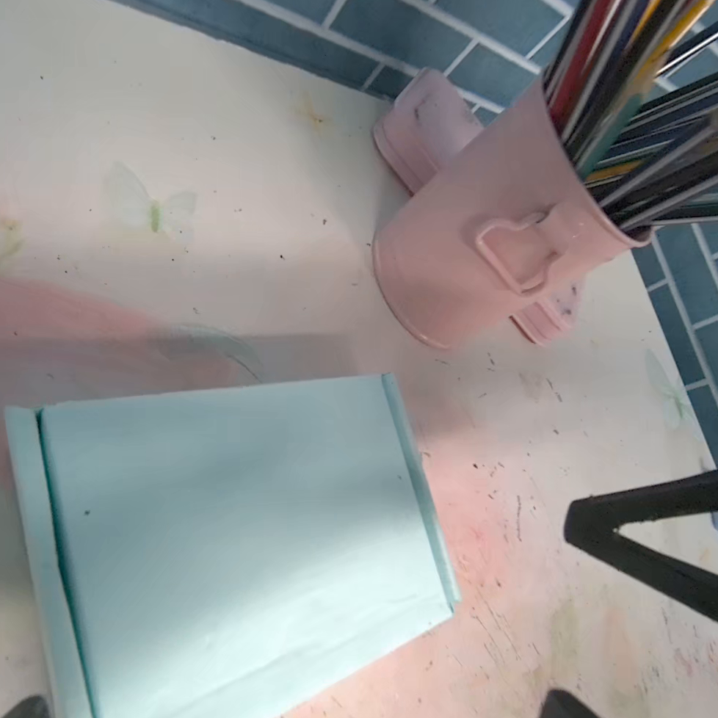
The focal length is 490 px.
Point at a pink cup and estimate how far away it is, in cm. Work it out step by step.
Position in the image: (503, 229)
Opposite edges: (385, 299), (575, 172)
Span in pixels = sqrt((575 - 385)^2 + (299 - 172)^2) = 229 px
Real span ≈ 11.5 cm
Depth = focal length * real span / span in pixels = 490 * 11.5 / 229 = 24.6 cm
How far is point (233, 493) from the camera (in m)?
0.171
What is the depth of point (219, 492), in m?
0.168
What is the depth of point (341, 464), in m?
0.201
